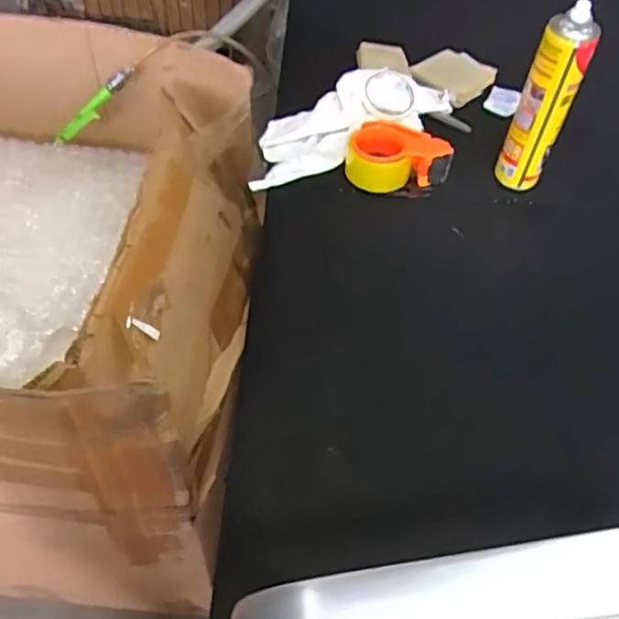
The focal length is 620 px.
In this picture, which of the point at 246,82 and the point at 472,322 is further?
the point at 246,82

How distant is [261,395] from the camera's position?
2.840 feet

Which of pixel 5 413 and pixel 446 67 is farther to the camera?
pixel 446 67

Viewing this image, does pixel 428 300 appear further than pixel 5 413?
Yes

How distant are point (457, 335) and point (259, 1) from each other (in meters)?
1.727

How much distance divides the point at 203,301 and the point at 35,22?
519mm

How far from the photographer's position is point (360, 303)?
85.1cm

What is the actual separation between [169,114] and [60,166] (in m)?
0.202

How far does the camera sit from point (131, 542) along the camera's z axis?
2.688 ft

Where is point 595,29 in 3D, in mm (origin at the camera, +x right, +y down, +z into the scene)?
(353, -345, 762)

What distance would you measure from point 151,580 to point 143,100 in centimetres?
77.8

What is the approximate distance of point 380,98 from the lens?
3.242ft

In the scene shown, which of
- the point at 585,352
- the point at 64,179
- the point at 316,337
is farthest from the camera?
the point at 64,179

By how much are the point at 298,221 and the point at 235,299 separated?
157mm

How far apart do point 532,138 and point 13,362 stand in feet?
2.636

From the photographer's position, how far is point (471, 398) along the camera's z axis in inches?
31.29

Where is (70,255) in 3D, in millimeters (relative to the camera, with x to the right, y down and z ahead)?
(-365, -83, 946)

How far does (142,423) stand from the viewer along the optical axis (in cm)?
63.5

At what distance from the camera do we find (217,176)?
108.3 cm

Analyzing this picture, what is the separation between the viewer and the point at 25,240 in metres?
0.924

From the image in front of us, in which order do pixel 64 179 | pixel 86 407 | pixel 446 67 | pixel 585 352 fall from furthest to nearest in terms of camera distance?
pixel 446 67 > pixel 64 179 > pixel 585 352 > pixel 86 407

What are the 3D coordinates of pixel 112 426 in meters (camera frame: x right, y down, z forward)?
(-0.201, 0.119, 0.628)

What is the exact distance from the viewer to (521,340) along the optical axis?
2.568ft
